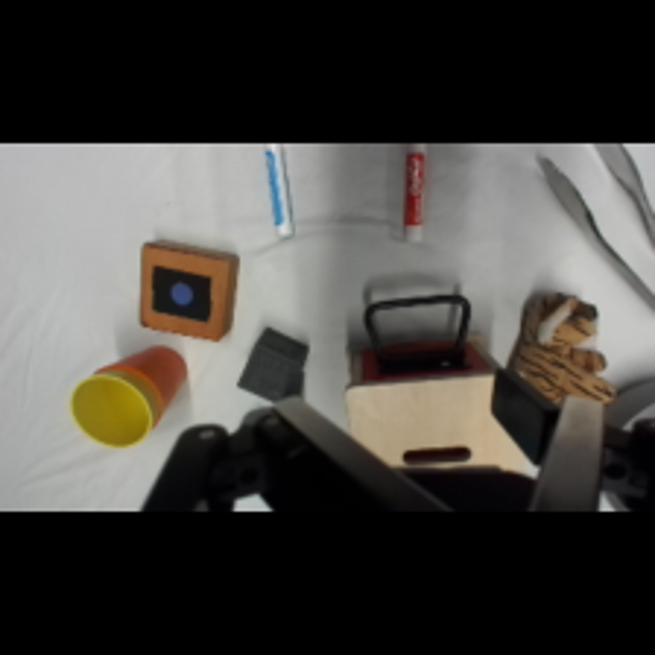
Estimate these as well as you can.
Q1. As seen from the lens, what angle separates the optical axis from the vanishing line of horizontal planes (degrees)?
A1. Around 73 deg

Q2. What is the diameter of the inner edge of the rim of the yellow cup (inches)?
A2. Around 3 inches

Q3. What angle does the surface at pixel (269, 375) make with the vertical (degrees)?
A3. Around 87 deg

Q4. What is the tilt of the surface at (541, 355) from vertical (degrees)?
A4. Around 46 deg

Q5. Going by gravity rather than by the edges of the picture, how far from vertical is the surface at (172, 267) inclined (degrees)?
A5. Around 86 deg

